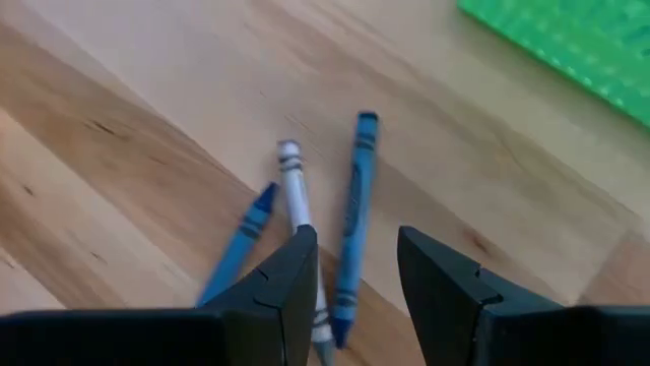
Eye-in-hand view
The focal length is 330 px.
Input: distance camera pixel <233, 96>
No need to be exact.
Output: 14 cm
Input: Need depth of pixel <570, 304> from the camera. No need to be exact.
Output: 13 cm
Input: what is distance of pixel <323, 106> to the camera
No need to be exact.
Output: 14 cm
Input: Along the viewing direction, how far away is pixel <241, 299>? No need to be exact.
Output: 6 cm
